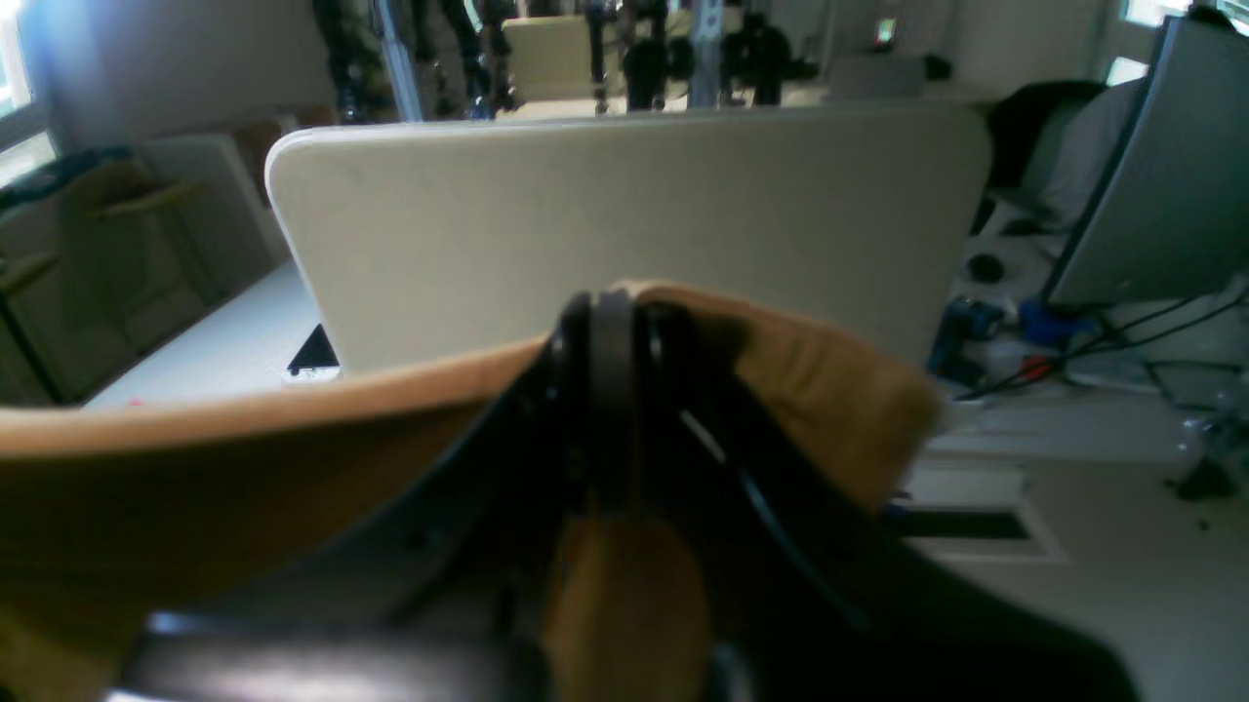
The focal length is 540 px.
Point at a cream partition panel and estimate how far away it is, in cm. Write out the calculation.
Position in the image: (635, 205)
Edge pixels: (287, 240), (967, 233)
Size in pixels = sqrt((967 - 287)**2 + (240 - 233)**2) = 680 px
Real size ~ 73.7 cm
Depth = focal length * real size / size in pixels = 540 * 73.7 / 680 = 58.5 cm
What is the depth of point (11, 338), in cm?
149.4
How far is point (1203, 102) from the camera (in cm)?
67.4
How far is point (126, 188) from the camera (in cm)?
187.1
